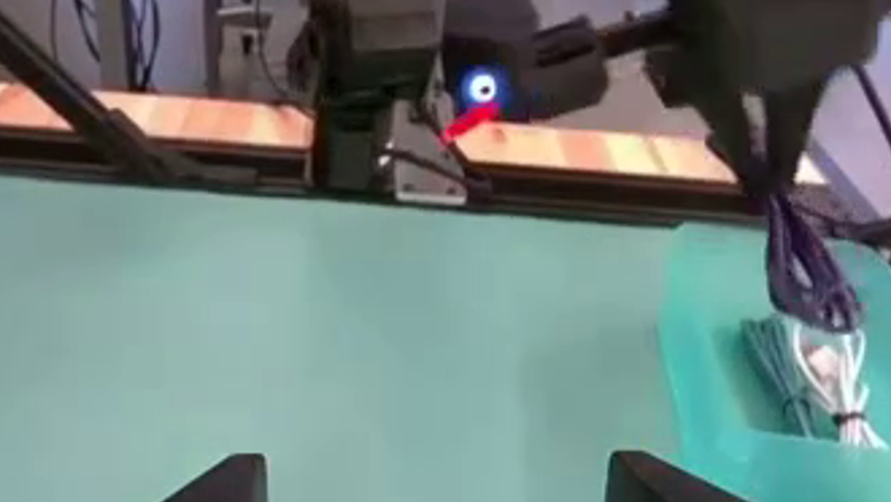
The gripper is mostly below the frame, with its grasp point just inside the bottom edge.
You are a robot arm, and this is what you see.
[INFO] the teal bin at (851, 492) L/R of the gripper: right
